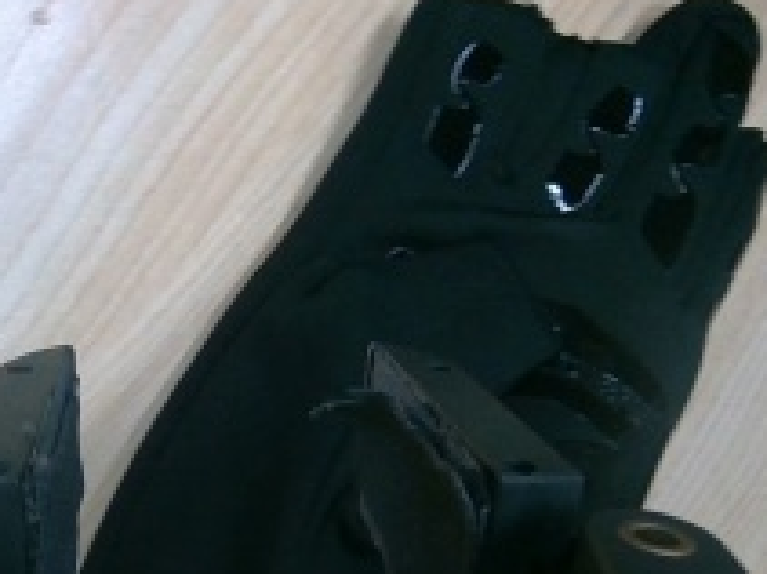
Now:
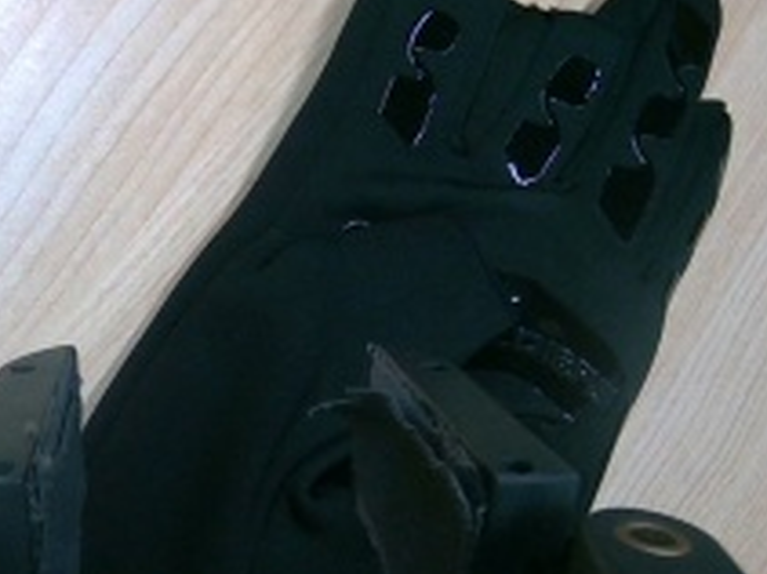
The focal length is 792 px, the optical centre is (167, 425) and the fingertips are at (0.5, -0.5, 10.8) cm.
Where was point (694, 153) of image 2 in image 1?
[734, 181]
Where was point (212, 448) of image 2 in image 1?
[263, 472]
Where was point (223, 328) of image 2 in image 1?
[273, 355]
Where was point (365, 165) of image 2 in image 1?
[411, 193]
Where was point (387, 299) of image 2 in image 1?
[433, 326]
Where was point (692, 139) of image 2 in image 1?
[732, 168]
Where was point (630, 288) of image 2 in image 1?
[671, 314]
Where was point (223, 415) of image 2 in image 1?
[273, 440]
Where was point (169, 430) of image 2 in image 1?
[220, 454]
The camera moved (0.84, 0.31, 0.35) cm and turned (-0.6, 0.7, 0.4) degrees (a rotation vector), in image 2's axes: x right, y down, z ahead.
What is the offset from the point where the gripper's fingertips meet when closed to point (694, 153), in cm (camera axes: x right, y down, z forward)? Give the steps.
Match in image 1: (734, 181)
Lens distortion: small
Corrected for the turn = (734, 181) rotated by (0.6, -0.7, -0.4) degrees = (720, 170)
Shift in x = 720 - 694 = 26 px
Pixels from centre = 720 - 167 = 553 px
Depth = (focal length × move right - pixels from centre × move ahead) / shift = (792 × 0.84 - 553 × 0.35) / 26 = (665.28 - 193.55) / 26 = 471.73 / 26 = 18.1 cm
Right of the camera ≈ 12.2 cm
Down from the camera ≈ -6.3 cm
Offset = (right, down, depth) - fingertips = (12.2, -6.3, 18.1) - (0.5, -0.5, 10.8) = (11.7, -5.8, 7.3) cm
Between the fingers? no
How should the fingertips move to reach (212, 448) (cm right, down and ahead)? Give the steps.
Match in image 1: (263, 472)
Lens distortion: small
Corrected for the turn = (263, 472) rotated by (0.6, -0.7, -0.4) degrees = (253, 463)
Shift in x = 253 - 212 = 41 px
Pixels from centre = 253 - 167 = 86 px
Depth = (focal length × move right - pixels from centre × move ahead) / shift = (792 × 0.84 - 86 × 0.35) / 41 = (665.28 - 30.1) / 41 = 635.18 / 41 = 15.5 cm
Right of the camera = (x - centre x) × depth / focal length = (212 - 167) × 15.5 / 792 = 0.9 cm
Down from the camera = (y - centre y) × depth / focal length = (448 - 425) × 15.5 / 792 = 0.5 cm
Offset = (right, down, depth) - fingertips = (0.9, 0.5, 15.5) - (0.5, -0.5, 10.8) = (0.4, 1.0, 4.7) cm
Between the fingers? no
